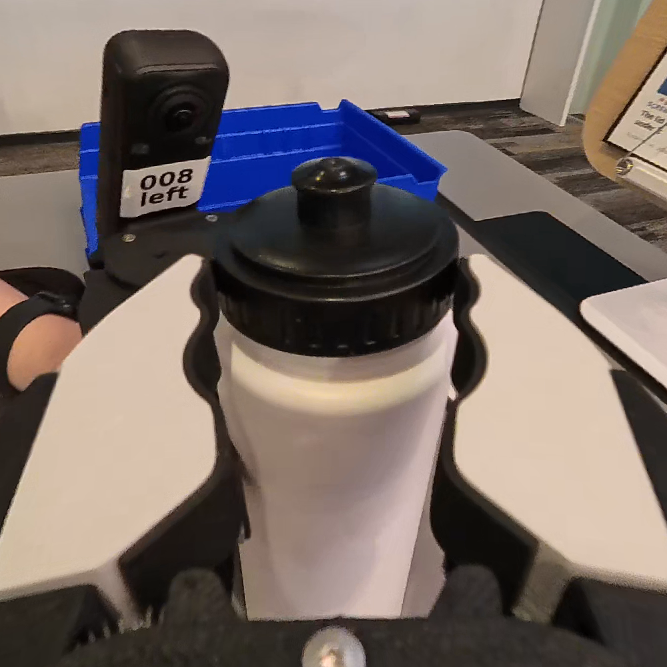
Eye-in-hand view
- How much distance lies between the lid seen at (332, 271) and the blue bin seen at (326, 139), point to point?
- 529 millimetres
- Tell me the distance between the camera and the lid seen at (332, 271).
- 119 millimetres
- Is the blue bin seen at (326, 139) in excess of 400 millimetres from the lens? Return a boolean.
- True
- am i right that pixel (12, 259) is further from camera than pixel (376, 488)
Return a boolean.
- True
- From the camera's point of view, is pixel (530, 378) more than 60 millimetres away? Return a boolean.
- True
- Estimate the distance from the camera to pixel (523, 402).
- 85 millimetres
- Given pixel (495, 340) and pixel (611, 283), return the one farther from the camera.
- Pixel (611, 283)
